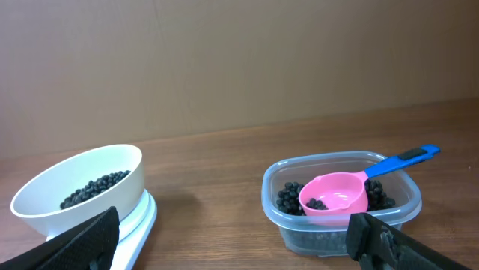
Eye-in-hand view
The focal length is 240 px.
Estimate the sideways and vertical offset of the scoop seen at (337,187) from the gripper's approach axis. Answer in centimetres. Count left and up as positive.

-11.8, -10.6

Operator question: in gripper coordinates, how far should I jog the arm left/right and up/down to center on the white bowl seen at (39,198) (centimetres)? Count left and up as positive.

28.5, -15.5

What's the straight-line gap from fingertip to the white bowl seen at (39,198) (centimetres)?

38.2

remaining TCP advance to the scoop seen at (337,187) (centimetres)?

16.5

